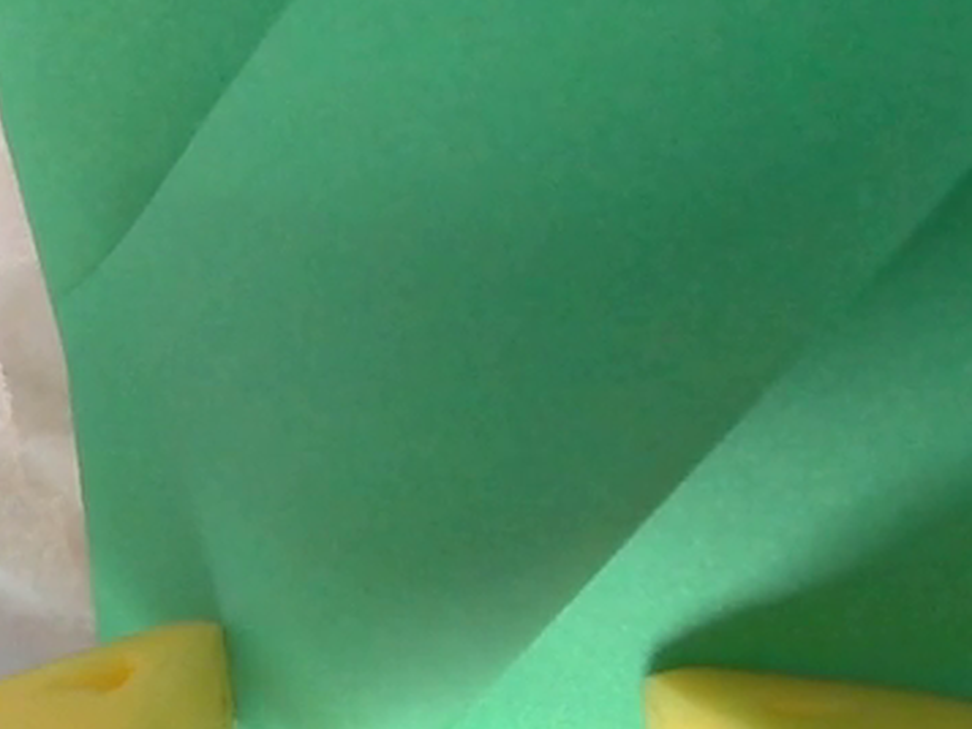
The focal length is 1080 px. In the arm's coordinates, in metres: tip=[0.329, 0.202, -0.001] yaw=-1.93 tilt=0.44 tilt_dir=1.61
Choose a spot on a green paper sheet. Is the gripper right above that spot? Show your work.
Green paper sheet: at (668, 112)
Where the gripper would land: (468, 671)
Error right in the image: about 0.012 m
Error up in the image: about 0.057 m
Image right, in the arm's axes = (cos(yaw), sin(yaw)) = (cos(-1.93), sin(-1.93)) = (-0.352, -0.936)
Image up, in the arm's axes = (-sin(yaw), cos(yaw)) = (0.936, -0.352)
Move = error right * image right + error up * image up = 0.012 * (-0.352, -0.936) + 0.057 * (0.936, -0.352) = (0.049, -0.031) m
Goal = tip + move = (0.329, 0.202) + (0.049, -0.031) = (0.378, 0.171) m
Length of the move = sqrt(0.049^2 + (-0.031)^2) = 0.058 m
Lined up (within 0.02 m)? 0.058 >= 0.02, so no
